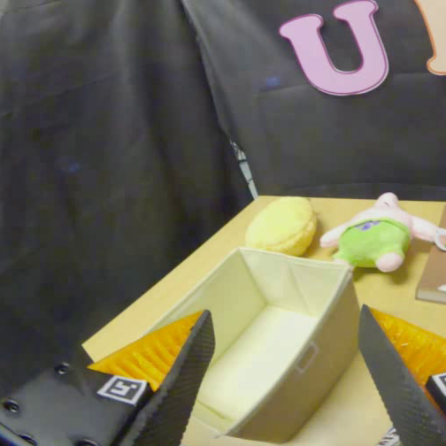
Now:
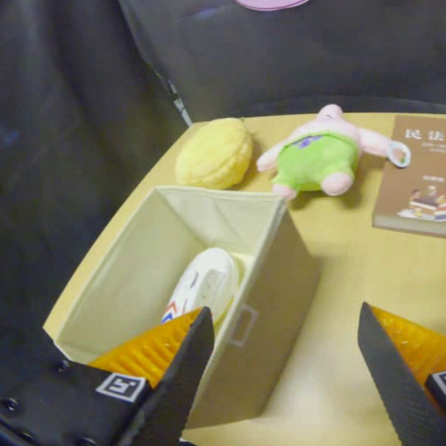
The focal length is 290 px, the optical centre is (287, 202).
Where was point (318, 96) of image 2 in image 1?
[376, 182]
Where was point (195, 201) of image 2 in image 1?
[271, 263]
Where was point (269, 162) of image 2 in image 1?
[331, 240]
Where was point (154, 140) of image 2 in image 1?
[222, 205]
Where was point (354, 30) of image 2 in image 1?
[413, 122]
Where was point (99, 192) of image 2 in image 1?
[164, 242]
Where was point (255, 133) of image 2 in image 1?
[319, 212]
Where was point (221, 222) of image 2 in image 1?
[290, 284]
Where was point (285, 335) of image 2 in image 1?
[329, 381]
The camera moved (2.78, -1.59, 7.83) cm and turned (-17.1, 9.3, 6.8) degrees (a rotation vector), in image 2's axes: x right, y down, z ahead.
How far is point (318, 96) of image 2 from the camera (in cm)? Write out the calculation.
Match in image 1: (376, 182)
Lens distortion: too large to triangulate
Depth by eye ≈ 75.2 cm
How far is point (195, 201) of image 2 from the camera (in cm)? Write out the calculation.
Match in image 1: (271, 263)
Lens distortion: too large to triangulate
Depth by eye ≈ 34.7 cm
